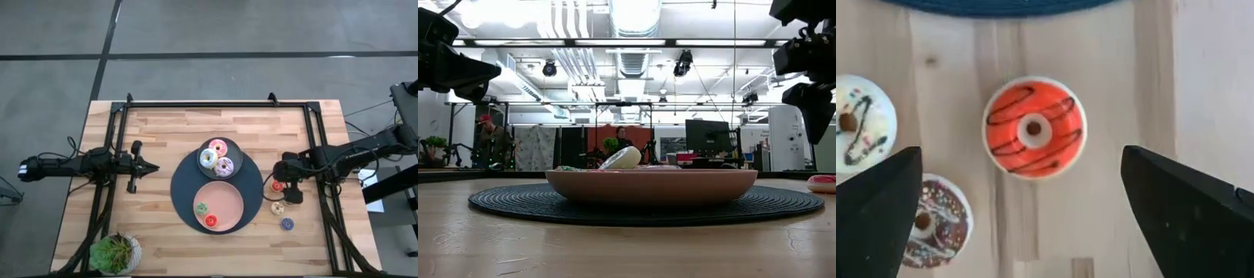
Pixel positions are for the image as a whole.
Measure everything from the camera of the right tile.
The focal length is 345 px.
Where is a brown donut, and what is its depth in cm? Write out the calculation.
Position in the image: (937, 219)
Endpoints: (931, 268), (952, 183)
Size in the image = √((952 - 931)² + (268 - 183)²) = 88 px
Actual size ≈ 4.2 cm
Distance = focal length × actual size / size in the image = 345 × 4.2 / 88 = 16.5 cm
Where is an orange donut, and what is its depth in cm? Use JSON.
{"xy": [1033, 127], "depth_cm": 15.9}
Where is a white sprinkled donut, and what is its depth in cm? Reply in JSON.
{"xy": [844, 122], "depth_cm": 17.0}
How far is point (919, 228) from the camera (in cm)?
17.4
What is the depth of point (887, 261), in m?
0.080
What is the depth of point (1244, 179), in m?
0.175
